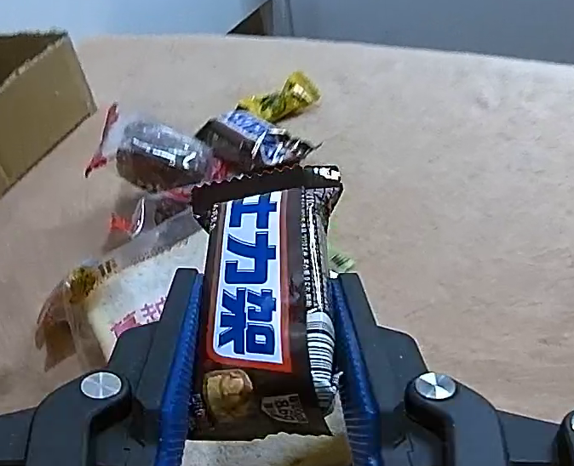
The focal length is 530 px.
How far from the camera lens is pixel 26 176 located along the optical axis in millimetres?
320

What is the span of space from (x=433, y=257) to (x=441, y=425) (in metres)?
0.150

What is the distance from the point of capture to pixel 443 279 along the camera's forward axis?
208 mm

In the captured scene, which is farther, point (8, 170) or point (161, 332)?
point (8, 170)

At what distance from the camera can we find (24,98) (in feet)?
0.994

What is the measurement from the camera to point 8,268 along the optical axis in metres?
0.256

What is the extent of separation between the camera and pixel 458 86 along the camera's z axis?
304mm

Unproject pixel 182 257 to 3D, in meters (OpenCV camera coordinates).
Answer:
(-0.037, 0.009, 0.186)

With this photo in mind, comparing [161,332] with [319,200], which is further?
[319,200]

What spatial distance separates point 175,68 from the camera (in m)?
0.390

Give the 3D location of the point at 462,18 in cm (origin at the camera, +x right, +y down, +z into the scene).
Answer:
(26.2, -30.7, 69.6)

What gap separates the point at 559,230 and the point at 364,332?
154 mm

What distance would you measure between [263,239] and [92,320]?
0.089 meters

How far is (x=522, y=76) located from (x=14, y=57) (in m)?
0.389

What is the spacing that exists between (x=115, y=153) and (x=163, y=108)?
121 millimetres

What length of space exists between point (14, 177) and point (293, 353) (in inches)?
11.18

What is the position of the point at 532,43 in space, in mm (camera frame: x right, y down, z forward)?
(361, -262, 667)

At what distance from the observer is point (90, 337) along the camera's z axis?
17.9 centimetres

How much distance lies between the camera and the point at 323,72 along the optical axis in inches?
13.46

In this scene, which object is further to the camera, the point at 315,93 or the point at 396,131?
the point at 315,93

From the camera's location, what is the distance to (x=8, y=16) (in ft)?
1.439

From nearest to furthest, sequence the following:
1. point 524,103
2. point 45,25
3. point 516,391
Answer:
point 516,391 → point 524,103 → point 45,25

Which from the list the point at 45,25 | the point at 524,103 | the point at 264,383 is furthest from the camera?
the point at 45,25
